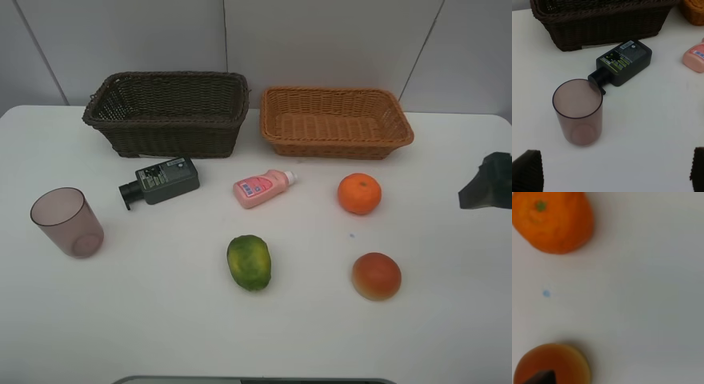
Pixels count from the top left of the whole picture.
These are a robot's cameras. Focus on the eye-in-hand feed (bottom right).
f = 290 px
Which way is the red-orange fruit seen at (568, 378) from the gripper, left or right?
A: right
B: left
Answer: B
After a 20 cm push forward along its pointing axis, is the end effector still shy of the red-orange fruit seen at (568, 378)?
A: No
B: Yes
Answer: A
